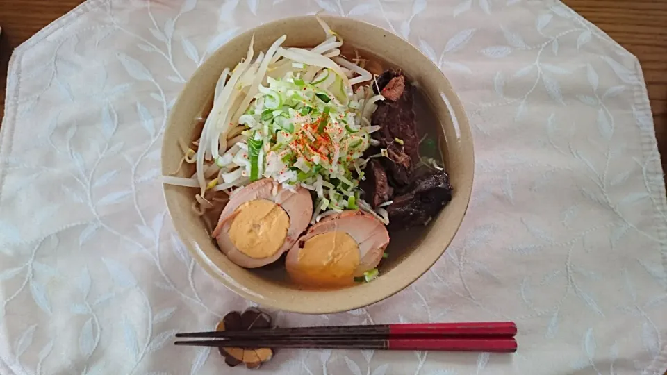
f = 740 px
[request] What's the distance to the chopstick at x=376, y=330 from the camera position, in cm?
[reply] 48.0 centimetres
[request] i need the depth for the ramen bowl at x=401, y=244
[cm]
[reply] 49.1 centimetres
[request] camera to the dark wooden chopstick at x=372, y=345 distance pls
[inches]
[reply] 18.9 inches
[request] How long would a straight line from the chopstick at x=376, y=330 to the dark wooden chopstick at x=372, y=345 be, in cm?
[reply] 1.0 centimetres
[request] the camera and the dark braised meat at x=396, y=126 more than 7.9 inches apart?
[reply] Yes
